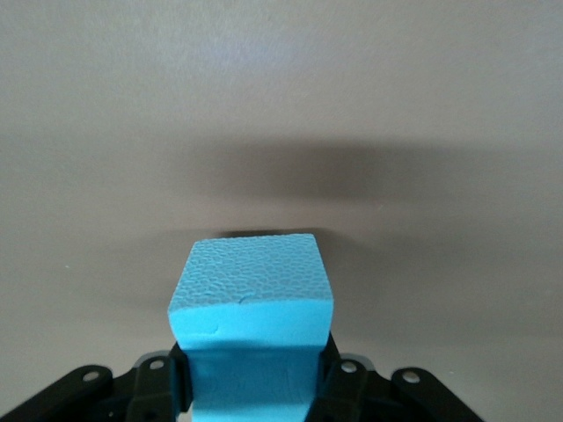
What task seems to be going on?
gripping or moving a block
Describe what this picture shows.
A bright blue block with a textured face sits between the black jaws of a gripper, against a plain grey surface with soft shadows.
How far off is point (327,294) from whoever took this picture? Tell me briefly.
Maybe 123 millimeters.
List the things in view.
blue block, black gripper, grey surface
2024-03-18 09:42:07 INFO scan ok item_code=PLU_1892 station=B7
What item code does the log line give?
PLU_1892
